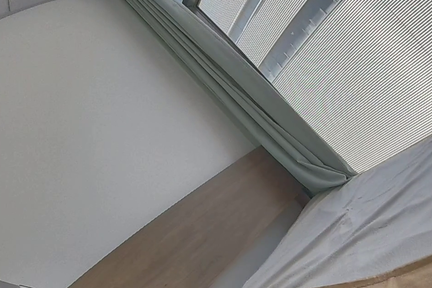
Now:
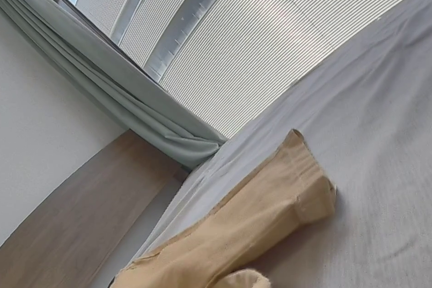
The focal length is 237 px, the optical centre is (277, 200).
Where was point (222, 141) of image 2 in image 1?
[350, 174]
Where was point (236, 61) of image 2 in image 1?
[376, 99]
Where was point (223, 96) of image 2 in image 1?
[358, 131]
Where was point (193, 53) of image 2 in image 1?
[334, 85]
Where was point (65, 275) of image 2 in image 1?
[188, 275]
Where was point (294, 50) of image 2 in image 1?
out of view
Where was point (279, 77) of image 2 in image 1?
[416, 121]
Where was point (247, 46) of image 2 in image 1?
[389, 87]
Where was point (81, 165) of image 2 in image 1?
[214, 174]
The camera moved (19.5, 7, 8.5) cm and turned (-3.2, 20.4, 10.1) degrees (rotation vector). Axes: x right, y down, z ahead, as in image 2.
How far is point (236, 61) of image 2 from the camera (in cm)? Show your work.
In image 1: (376, 99)
Lens distortion: too large to triangulate
Depth: about 103.1 cm
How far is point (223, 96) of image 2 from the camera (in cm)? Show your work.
In image 1: (358, 131)
Lens distortion: too large to triangulate
Depth: about 114.7 cm
